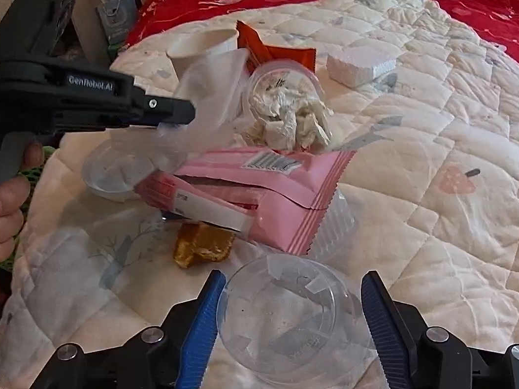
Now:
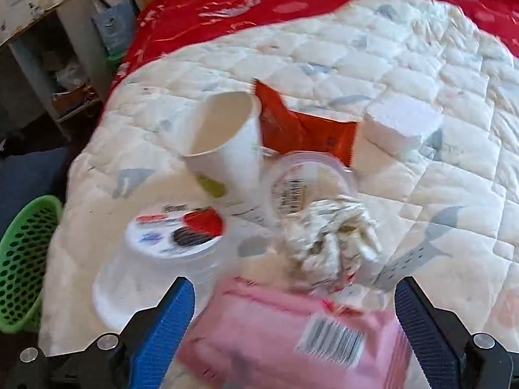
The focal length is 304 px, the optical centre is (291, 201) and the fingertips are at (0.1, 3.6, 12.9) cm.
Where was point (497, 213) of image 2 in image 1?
[441, 124]
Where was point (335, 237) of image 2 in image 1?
[294, 115]
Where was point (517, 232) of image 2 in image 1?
[459, 134]
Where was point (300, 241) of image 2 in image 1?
[267, 106]
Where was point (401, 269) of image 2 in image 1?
[346, 148]
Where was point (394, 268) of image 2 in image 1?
[341, 148]
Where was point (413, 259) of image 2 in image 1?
[357, 142]
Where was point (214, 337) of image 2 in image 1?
[178, 172]
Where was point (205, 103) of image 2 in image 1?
[196, 36]
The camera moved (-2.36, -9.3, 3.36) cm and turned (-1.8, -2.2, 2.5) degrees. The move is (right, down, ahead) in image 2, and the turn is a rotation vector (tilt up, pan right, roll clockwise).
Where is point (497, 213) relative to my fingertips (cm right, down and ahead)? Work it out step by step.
Same point in image 1: (441, 124)
Lens distortion: too large to triangulate
Estimated depth ≈ 20.1 cm
Right of the camera ≈ 16.4 cm
Down from the camera ≈ 1.0 cm
Offset = (right, down, depth) - fingertips = (16.4, 1.0, 20.1) - (0.1, 3.6, 12.9) = (16.3, -2.6, 7.2) cm
If I closed now, would that point be between the fingertips? no
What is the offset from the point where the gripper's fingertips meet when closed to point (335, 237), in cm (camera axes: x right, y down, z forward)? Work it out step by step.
Same point in image 1: (294, 115)
Lens distortion: small
With the camera's turn undone = (294, 115) rotated by (1.8, 2.2, -2.5) degrees = (302, 104)
Disparity in y = 104 - 237 = -133 px
Pixels from centre = 104 - 201 = -97 px
Depth = (focal length × move down - pixels from centre × move ahead) / disparity = (304 × (-9.3) - (-97) × 3.36) / (-133) = (-2827.2 - (-325.92)) / (-133) = -2501.28 / (-133) = 18.8 cm
Right of the camera = (x - centre x) × depth / focal length = (335 - 291) × 18.8 / 304 = 2.7 cm
Down from the camera = (y - centre y) × depth / focal length = (237 - 201) × 18.8 / 304 = 2.2 cm
Offset = (right, down, depth) - fingertips = (2.7, 2.2, 18.8) - (0.1, 3.6, 12.9) = (2.6, -1.4, 5.9) cm
If I closed now, would that point be between the fingertips? no
